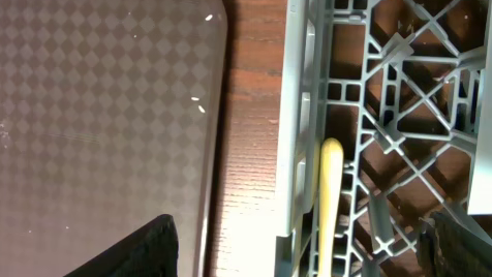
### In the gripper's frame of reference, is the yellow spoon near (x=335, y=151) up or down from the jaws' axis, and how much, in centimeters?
4.9 down

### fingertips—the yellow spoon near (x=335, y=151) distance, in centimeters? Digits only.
14.7

